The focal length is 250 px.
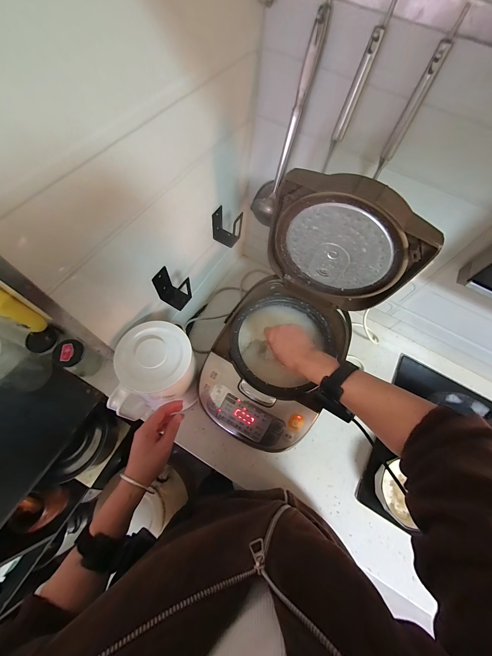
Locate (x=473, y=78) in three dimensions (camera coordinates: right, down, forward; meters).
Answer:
(0.297, -0.325, 0.324)

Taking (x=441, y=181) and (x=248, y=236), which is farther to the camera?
(x=248, y=236)

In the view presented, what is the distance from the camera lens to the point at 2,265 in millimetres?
236

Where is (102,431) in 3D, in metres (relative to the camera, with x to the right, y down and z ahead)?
(-0.428, 0.309, 0.741)

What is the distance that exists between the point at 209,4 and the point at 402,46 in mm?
257

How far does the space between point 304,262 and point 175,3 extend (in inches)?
15.04

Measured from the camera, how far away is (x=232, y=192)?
563mm

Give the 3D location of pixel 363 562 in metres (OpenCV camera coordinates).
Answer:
(0.254, 0.506, 0.536)

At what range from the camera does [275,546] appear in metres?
0.238

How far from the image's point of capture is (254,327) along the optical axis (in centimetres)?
57.7

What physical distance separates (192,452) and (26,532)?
52.7 cm

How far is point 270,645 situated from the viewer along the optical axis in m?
0.170

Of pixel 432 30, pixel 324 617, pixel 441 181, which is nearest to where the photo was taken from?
pixel 324 617

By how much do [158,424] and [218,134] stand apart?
1.642ft

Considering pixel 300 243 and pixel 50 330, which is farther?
pixel 50 330

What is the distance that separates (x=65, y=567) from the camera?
0.324m

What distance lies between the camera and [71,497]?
2.530ft

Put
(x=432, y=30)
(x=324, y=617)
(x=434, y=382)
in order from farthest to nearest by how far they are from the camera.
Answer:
(x=434, y=382)
(x=432, y=30)
(x=324, y=617)

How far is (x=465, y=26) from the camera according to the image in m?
0.298

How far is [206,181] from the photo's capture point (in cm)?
46.0

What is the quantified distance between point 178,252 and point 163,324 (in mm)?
147

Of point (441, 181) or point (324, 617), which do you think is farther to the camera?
point (441, 181)

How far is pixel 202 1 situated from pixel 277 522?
1.964 feet
